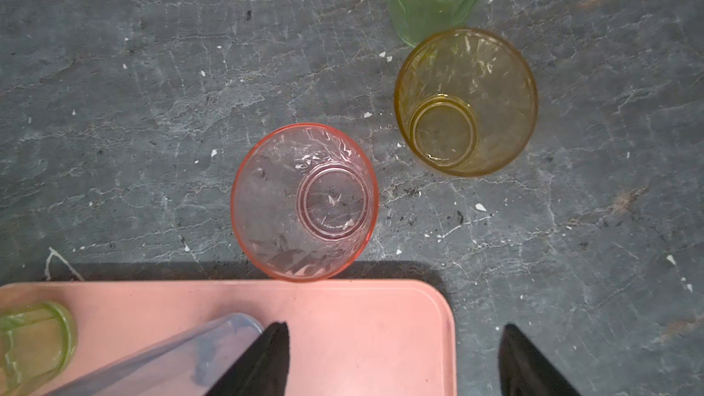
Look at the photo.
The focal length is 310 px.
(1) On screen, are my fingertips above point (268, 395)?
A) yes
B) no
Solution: A
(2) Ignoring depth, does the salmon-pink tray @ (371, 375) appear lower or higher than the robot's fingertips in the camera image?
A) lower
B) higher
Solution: A
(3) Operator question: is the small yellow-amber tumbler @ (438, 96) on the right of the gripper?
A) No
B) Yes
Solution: B
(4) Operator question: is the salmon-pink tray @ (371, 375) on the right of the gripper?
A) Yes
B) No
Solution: B
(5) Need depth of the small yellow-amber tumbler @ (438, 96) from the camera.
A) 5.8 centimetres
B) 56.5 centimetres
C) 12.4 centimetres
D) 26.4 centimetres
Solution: D
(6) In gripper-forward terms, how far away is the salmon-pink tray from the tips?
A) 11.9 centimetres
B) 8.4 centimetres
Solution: B
